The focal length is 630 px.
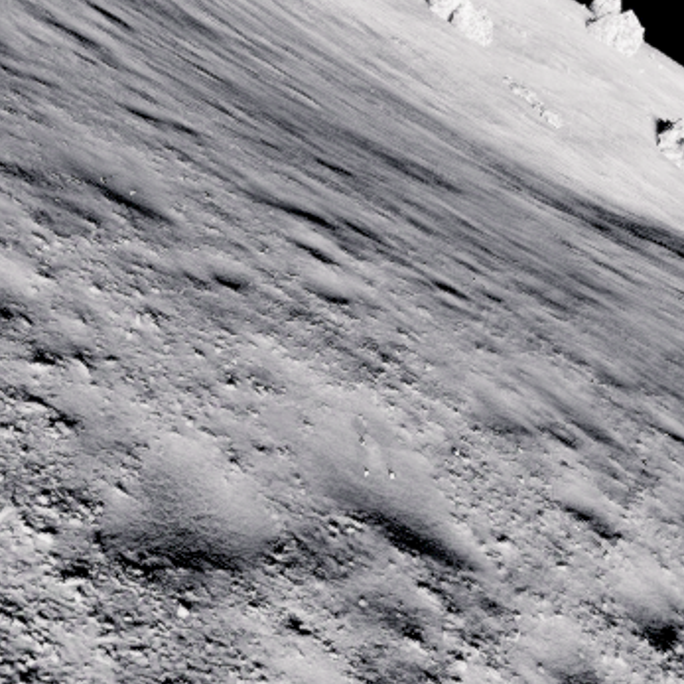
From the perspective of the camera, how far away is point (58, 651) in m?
2.44

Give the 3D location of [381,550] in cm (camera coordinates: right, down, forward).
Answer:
(24, 134, 401)

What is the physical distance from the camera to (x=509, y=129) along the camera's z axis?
157ft

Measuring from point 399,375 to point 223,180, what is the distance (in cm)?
371

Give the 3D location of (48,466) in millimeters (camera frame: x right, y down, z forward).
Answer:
(-1511, 638, 3092)

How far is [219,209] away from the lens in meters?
7.13

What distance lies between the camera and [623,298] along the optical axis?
1593 cm

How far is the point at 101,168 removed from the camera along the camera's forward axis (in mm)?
6333

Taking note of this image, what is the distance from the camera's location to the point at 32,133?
242 inches

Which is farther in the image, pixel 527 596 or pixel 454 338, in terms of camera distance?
pixel 454 338

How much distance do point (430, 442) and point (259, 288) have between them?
2146 millimetres

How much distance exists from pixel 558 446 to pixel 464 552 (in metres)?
2.70

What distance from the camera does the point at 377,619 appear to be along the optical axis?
3.55 meters

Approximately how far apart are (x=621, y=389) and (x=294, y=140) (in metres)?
7.24

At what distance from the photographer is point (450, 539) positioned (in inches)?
178

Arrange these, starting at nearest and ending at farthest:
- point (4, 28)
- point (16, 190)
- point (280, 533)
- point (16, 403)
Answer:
point (16, 403) < point (280, 533) < point (16, 190) < point (4, 28)

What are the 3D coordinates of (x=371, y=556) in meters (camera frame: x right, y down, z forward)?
(0.17, 1.34, 3.92)

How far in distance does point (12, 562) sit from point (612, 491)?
5761mm

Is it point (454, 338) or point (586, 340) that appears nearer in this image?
point (454, 338)

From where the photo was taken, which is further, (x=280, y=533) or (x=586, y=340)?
(x=586, y=340)

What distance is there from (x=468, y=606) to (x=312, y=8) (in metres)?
46.7

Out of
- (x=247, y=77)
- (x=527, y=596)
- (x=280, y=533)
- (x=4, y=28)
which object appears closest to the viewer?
(x=280, y=533)

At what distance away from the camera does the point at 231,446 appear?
3.97 metres
